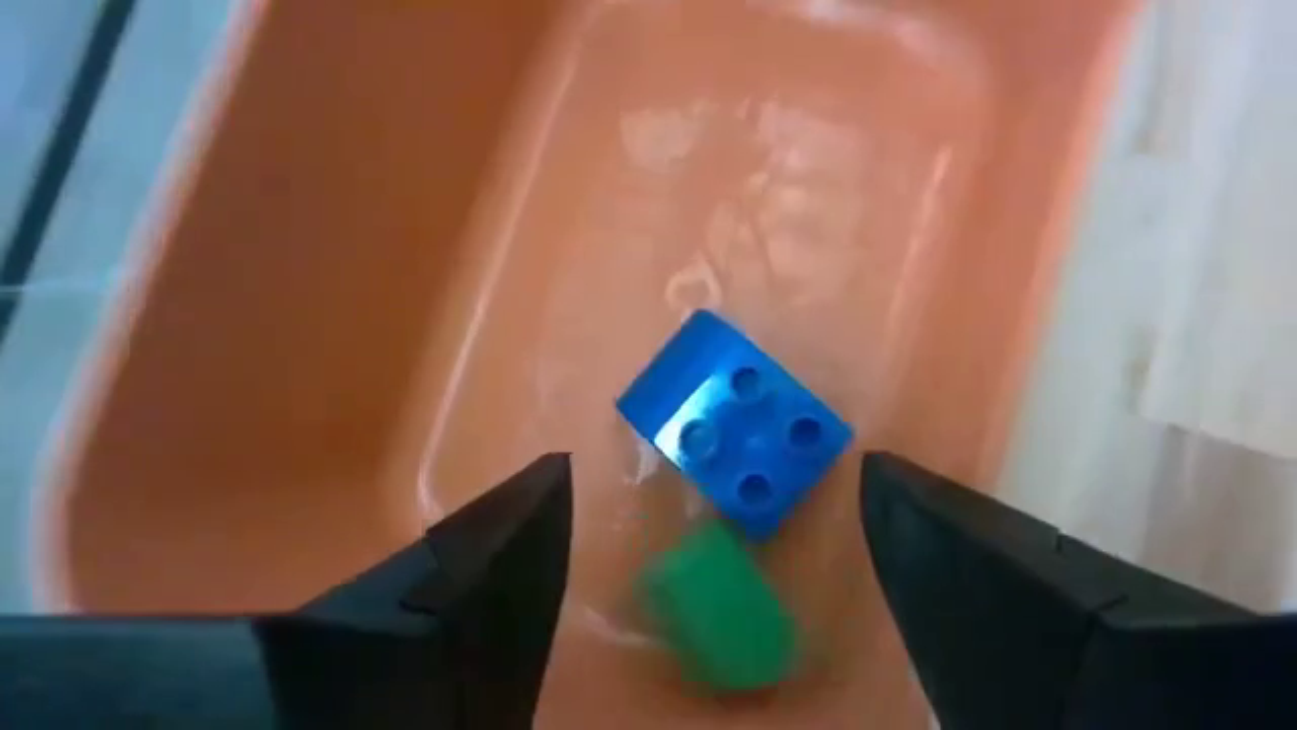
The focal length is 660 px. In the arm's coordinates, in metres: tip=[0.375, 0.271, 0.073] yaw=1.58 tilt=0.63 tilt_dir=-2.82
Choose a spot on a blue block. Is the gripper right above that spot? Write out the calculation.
Blue block: at (734, 422)
Spot straight below the gripper: (735, 495)
Gap right in the image ≈ 0.000 m
Gap up in the image ≈ 0.015 m
Image right, in the arm's axes = (cos(yaw), sin(yaw)) = (cos(1.58), sin(1.58)) = (-0.009, 1.000)
Image up, in the arm's axes = (-sin(yaw), cos(yaw)) = (-1.000, -0.009)
Move = gap right × image right + gap up × image up = 0.000 × (-0.009, 1.000) + 0.015 × (-1.000, -0.009) = (-0.015, 0.000) m
New position = tip + move = (0.375, 0.271) + (-0.015, 0.000) = (0.360, 0.271) m
Distance to move = √((-0.015)² + 0.000²) = 0.015 m
Lined up (within 0.02 m)? 0.015 < 0.02, so yes
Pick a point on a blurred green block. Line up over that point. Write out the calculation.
Blurred green block: at (722, 607)
Spot straight below the gripper: (735, 495)
Gap right in the image ≈ -0.004 m
Gap up in the image ≈ -0.023 m
Image right, in the arm's axes = (cos(yaw), sin(yaw)) = (cos(1.58), sin(1.58)) = (-0.009, 1.000)
Image up, in the arm's axes = (-sin(yaw), cos(yaw)) = (-1.000, -0.009)
Move = gap right × image right + gap up × image up = -0.004 × (-0.009, 1.000) + (-0.023) × (-1.000, -0.009) = (0.023, -0.004) m
New position = tip + move = (0.375, 0.271) + (0.023, -0.004) = (0.398, 0.267) m
Distance to move = √(0.023² + (-0.004)²) = 0.023 m
Lined up before moving (within 0.02 m)? 0.023 ≥ 0.02, so no
